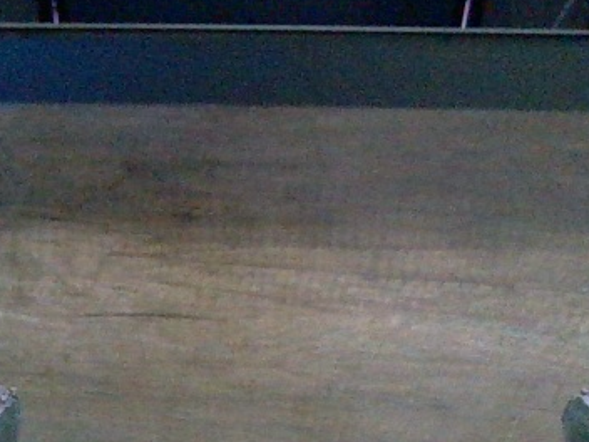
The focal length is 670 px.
Distance, please: fingertips to the wooden tier at (x=233, y=340). Use cm.
Answer: Straight-line range from the fingertips to the wooden tier at (x=233, y=340): 22.2 cm.
